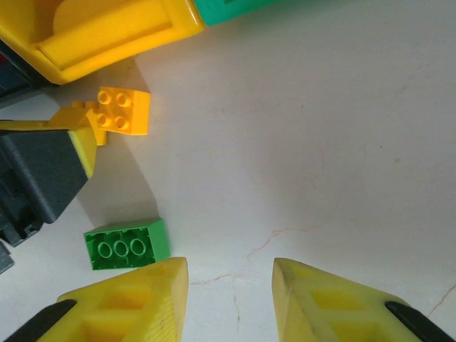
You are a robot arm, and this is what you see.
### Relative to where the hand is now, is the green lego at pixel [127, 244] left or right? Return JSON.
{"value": "left"}

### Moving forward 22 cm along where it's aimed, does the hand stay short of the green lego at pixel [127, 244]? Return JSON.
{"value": false}

